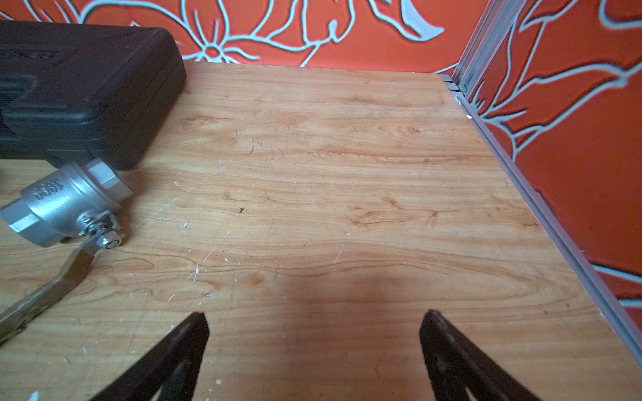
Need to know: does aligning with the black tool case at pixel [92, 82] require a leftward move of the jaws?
yes

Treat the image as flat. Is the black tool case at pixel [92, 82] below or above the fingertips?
above

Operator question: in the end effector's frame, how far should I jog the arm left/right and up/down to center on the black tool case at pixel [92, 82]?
left by 0.201 m, up by 0.082 m

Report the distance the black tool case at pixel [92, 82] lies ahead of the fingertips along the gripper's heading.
0.159 m

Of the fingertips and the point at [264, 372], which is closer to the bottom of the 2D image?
the point at [264, 372]

